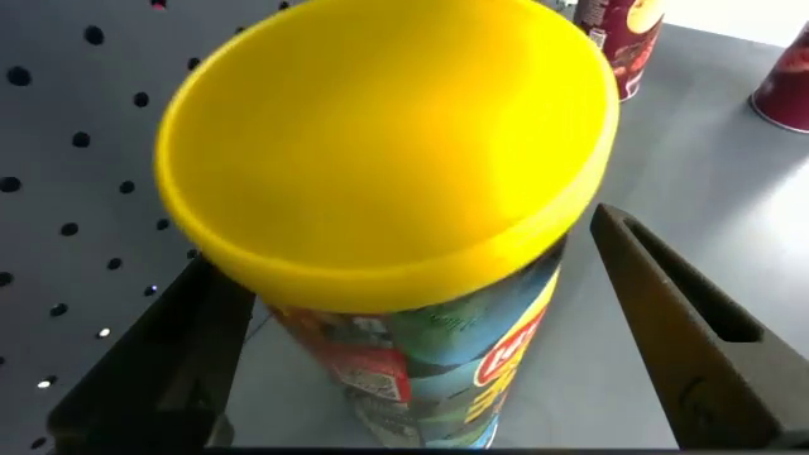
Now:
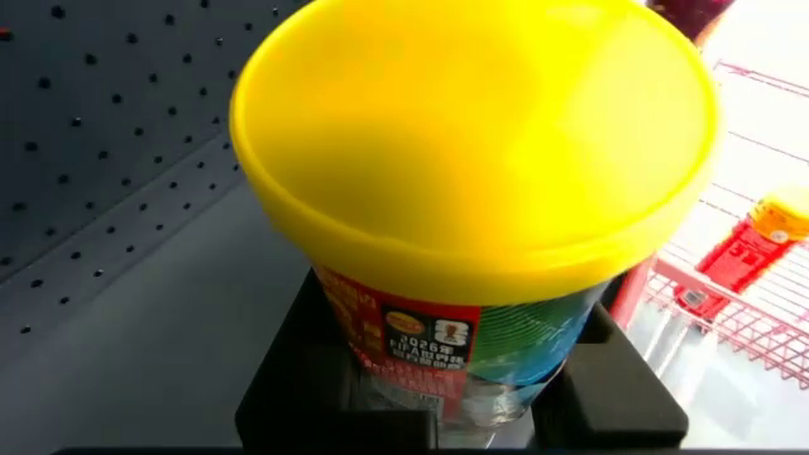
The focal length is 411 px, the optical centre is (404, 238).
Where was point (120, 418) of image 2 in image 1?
out of view
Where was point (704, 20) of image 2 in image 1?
out of view
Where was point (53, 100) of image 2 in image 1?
[135, 199]
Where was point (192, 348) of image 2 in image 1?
out of view
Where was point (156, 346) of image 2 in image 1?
out of view
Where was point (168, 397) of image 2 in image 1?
out of view
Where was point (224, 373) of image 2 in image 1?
out of view
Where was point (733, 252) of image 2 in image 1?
out of view
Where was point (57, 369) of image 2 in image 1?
out of view
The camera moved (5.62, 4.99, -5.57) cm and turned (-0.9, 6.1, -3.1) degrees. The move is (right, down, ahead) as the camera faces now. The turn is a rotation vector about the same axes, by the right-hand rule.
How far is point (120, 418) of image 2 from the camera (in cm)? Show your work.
Match in image 1: out of view, so can't triangulate
Depth ≈ 24.3 cm
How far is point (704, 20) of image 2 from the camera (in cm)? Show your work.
Match in image 1: out of view, so can't triangulate
Depth ≈ 32.2 cm
